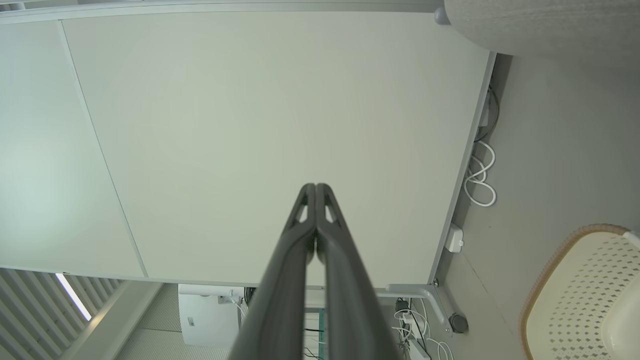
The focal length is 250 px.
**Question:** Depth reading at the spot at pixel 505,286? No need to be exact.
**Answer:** 67 cm.

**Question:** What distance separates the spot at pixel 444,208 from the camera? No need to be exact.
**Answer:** 84 cm.

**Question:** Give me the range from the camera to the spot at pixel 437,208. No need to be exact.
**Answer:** 84 cm.

